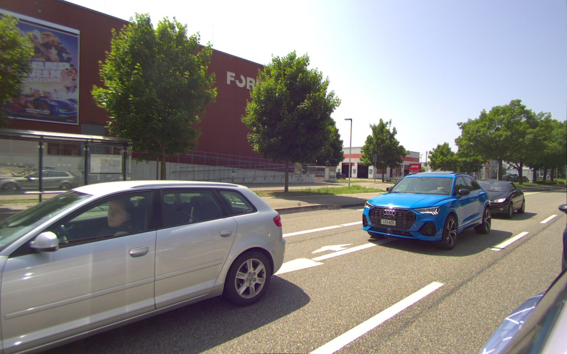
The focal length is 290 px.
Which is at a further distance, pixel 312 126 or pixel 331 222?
pixel 312 126

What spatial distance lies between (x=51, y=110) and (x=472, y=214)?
24177mm

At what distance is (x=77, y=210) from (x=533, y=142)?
1885 inches

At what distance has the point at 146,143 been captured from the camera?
13957 mm

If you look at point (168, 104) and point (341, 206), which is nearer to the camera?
point (168, 104)

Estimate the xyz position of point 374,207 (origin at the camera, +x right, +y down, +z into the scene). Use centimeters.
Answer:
(210, 73, 653)

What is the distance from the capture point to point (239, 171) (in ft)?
90.6

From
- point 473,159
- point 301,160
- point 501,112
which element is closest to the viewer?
point 301,160

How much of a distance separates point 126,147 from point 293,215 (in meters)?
7.71

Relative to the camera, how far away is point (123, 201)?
114 inches

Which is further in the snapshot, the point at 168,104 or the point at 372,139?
the point at 372,139

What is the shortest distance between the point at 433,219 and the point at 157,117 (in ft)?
34.5

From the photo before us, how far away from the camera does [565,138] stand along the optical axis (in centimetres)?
4759

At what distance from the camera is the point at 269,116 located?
658 inches

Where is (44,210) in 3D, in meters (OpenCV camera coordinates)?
(-2.62, 0.39, 3.27)

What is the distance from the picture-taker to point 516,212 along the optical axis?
12.0 metres

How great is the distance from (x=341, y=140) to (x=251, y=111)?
27993 millimetres

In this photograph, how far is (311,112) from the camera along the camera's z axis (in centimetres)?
1648

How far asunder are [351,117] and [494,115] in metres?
23.8

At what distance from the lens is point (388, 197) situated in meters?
6.62

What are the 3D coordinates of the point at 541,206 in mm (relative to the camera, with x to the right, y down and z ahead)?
(13273, 1588, 14869)

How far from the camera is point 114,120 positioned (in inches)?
452

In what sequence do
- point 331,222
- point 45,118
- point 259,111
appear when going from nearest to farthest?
point 331,222
point 259,111
point 45,118
